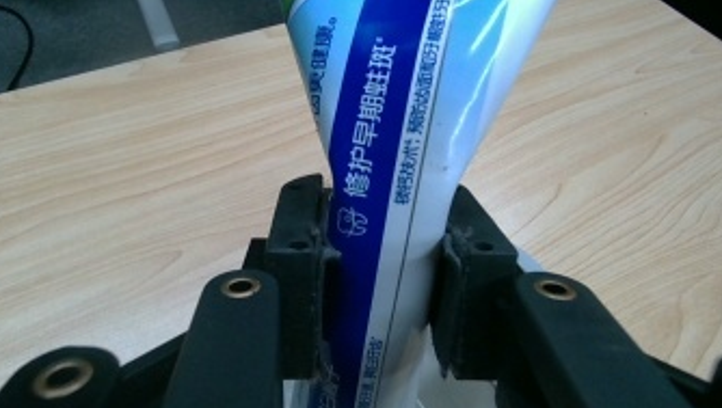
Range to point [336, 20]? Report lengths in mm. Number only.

80

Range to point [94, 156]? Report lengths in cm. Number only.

28.8

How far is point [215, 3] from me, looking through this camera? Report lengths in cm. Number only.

136.8

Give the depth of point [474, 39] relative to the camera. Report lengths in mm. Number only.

75

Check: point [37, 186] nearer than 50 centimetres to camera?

Yes

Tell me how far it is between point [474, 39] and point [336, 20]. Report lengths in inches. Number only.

0.9

